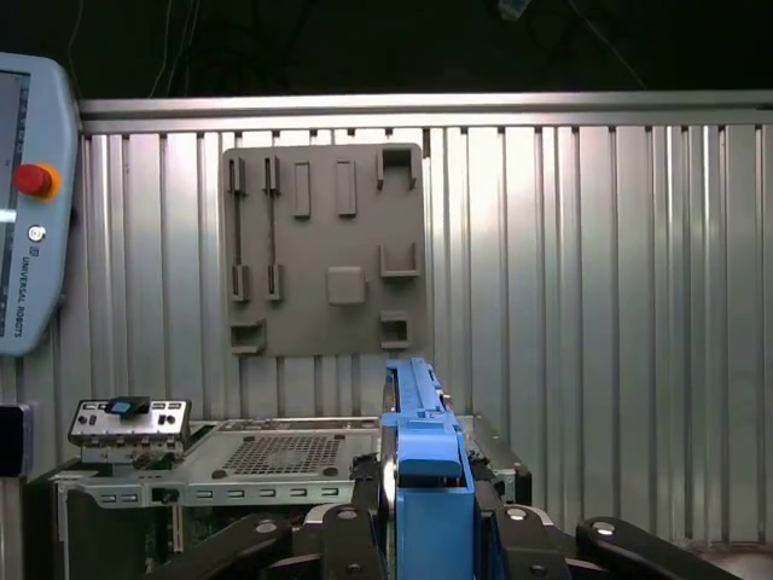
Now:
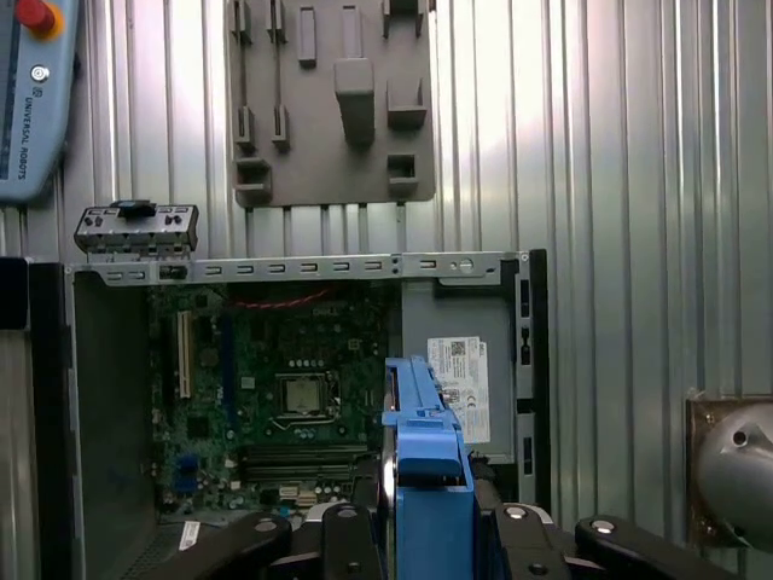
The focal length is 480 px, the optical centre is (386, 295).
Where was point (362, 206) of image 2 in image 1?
[355, 356]
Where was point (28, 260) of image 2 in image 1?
[24, 408]
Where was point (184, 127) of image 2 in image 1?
[179, 271]
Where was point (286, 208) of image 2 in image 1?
[280, 358]
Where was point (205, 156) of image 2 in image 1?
[200, 300]
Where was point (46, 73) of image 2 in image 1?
[43, 232]
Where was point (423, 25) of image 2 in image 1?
[417, 179]
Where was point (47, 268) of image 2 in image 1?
[41, 489]
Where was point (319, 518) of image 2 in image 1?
on the gripper
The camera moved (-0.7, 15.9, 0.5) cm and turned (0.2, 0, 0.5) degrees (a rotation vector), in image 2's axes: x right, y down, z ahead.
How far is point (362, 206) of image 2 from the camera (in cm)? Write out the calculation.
In image 1: (355, 356)
Lens distortion: small
Corrected for the turn = (355, 356) rotated by (-0.2, 0, -0.5) degrees = (356, 358)
Disparity in y = 358 − 206 = 152 px
Pixels from centre = 358 − 295 = 63 px
Depth = (focal length × move down − pixels from centre × move ahead) ÷ disparity = (480 × 15.9 − 63 × 0.5) ÷ 152 = (7632 − 31.5) ÷ 152 = 7600.5 ÷ 152 = 50.0 cm
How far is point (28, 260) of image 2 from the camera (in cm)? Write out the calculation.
In image 1: (24, 408)
Lens distortion: small
Corrected for the turn = (24, 408) rotated by (-0.2, 0, -0.5) degrees = (25, 413)
Disparity in y = 413 − 260 = 153 px
Pixels from centre = 413 − 295 = 118 px
Depth = (focal length × move down − pixels from centre × move ahead) ÷ disparity = (480 × 15.9 − 118 × 0.5) ÷ 153 = (7632 − 59) ÷ 153 = 7573 ÷ 153 = 49.5 cm
